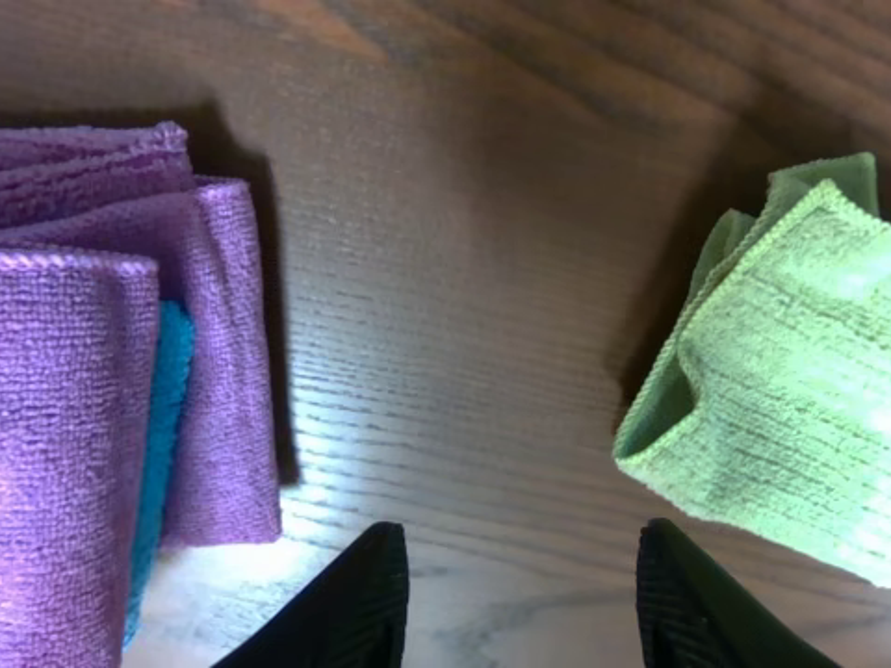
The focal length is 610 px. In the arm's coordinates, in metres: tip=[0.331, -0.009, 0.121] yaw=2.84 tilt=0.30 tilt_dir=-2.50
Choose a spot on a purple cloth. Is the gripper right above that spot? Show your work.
Purple cloth: at (75, 231)
Where the gripper would land: (445, 353)
Offset right in the picture ~ -0.098 m
Offset up in the picture ~ 0.046 m
Picture right, in the arm's axes = (cos(yaw), sin(yaw)) = (cos(2.84), sin(2.84)) = (-0.955, 0.297)
Picture up, in the arm's axes = (-sin(yaw), cos(yaw)) = (-0.297, -0.955)
Move = offset right * picture right + offset up * picture up = -0.098 * (-0.955, 0.297) + 0.046 * (-0.297, -0.955) = (0.080, -0.073) m
New position = tip + move = (0.331, -0.009) + (0.080, -0.073) = (0.411, -0.082) m
Distance to move = sqrt(0.080**2 + (-0.073)**2) = 0.108 m
Lined up (within 0.02 m)? 0.108 >= 0.02, so no
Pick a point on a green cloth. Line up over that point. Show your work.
Green cloth: at (864, 360)
Where the gripper would land: (445, 353)
Offset right in the picture ~ 0.136 m
Offset up in the picture ~ 0.004 m
Picture right, in the arm's axes = (cos(yaw), sin(yaw)) = (cos(2.84), sin(2.84)) = (-0.955, 0.297)
Picture up, in the arm's axes = (-sin(yaw), cos(yaw)) = (-0.297, -0.955)
Move = offset right * picture right + offset up * picture up = 0.136 * (-0.955, 0.297) + 0.004 * (-0.297, -0.955) = (-0.131, 0.037) m
New position = tip + move = (0.331, -0.009) + (-0.131, 0.037) = (0.200, 0.028) m
Distance to move = sqrt((-0.131)**2 + 0.037**2) = 0.136 m
Lined up already (within 0.02 m)? 0.136 >= 0.02, so no
